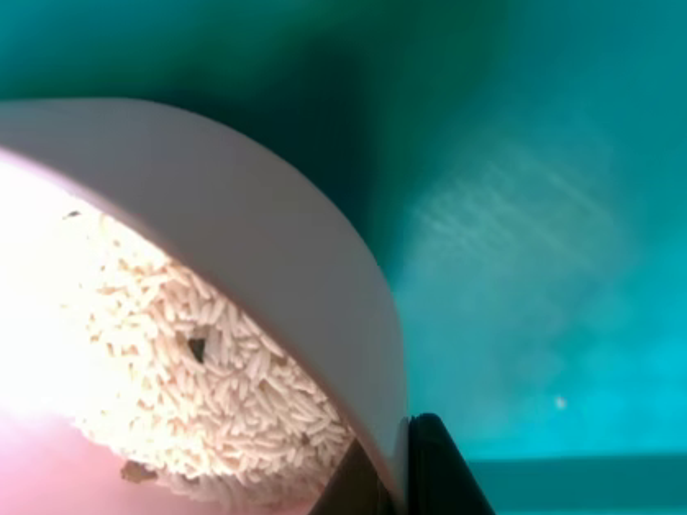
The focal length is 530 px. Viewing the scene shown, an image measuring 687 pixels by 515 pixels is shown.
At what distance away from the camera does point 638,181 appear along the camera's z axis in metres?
0.109

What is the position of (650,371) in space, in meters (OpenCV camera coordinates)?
(0.085, 0.032, 0.139)

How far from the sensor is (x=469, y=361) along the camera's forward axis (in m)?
0.148

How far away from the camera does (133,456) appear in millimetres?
133

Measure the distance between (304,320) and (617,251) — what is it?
89 millimetres

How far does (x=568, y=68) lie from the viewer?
9.9 cm

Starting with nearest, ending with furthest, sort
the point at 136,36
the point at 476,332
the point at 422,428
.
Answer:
the point at 422,428, the point at 136,36, the point at 476,332

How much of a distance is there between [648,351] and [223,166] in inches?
4.72

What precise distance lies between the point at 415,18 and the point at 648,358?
0.107 m

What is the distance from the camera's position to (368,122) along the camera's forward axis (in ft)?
0.372

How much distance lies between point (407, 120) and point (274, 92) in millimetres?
28

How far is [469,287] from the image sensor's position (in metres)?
0.134

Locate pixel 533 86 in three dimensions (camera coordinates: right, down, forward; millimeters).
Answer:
(38, -34, 102)

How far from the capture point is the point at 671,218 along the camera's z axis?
112mm

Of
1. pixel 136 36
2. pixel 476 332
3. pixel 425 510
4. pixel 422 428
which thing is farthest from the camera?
pixel 476 332

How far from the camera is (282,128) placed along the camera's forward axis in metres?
0.118

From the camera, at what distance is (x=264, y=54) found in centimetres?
10.9

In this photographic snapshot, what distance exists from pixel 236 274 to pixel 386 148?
6.3cm

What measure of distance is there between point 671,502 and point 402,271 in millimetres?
111

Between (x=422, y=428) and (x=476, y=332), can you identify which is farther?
(x=476, y=332)

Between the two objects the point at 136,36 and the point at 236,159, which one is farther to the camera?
the point at 136,36

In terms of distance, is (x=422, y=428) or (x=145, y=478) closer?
(x=422, y=428)

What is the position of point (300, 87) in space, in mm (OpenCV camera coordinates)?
(-9, -35, 112)
